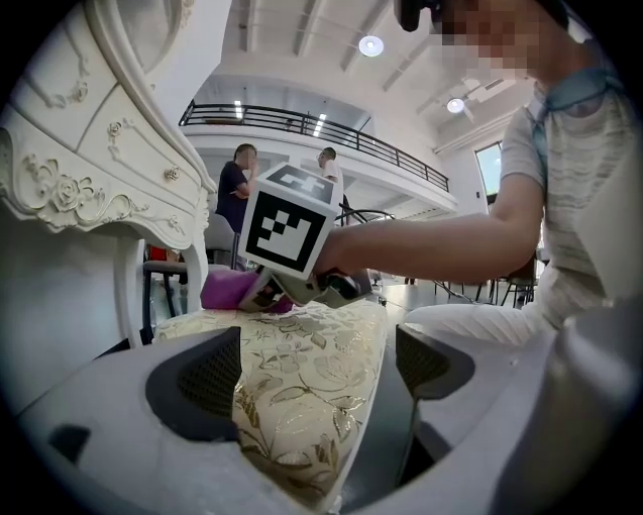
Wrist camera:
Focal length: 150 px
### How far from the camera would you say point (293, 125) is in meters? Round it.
Roughly 2.6m.

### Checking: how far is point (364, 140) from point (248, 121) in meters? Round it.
Roughly 2.7m.

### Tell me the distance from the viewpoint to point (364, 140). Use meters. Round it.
Roughly 3.1m.

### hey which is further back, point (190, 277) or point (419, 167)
Point (419, 167).

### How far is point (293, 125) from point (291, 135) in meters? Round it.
Roughly 0.6m.

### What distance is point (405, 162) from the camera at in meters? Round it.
Roughly 3.6m.

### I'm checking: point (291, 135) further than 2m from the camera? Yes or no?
Yes.

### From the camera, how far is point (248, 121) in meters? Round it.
Roughly 2.4m.

